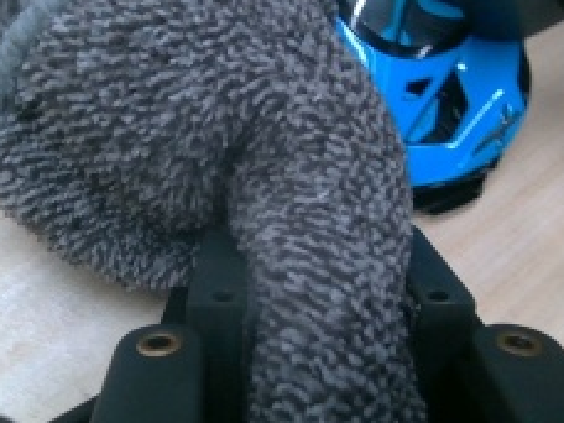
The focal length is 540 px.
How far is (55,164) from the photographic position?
74 millimetres

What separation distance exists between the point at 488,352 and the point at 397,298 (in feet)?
0.04

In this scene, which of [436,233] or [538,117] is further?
[538,117]

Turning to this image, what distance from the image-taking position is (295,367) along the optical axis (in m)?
0.06

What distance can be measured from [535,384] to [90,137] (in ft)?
0.21

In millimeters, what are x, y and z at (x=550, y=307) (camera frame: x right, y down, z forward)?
(67, 24, 136)

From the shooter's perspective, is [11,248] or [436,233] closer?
[11,248]

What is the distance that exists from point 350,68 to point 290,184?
20mm

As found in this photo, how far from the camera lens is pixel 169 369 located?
0.207ft

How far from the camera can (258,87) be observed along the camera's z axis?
0.07m

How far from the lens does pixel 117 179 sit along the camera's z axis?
0.07 metres

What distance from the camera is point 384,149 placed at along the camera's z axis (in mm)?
78

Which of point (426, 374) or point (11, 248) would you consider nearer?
point (426, 374)

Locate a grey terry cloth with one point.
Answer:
[228,137]

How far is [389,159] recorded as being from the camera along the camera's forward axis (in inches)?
3.07

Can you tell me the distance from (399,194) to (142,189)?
1.44 inches

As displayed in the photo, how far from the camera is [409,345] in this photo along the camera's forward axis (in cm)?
7.0

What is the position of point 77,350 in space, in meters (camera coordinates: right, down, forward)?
(-0.042, 0.028, 0.106)
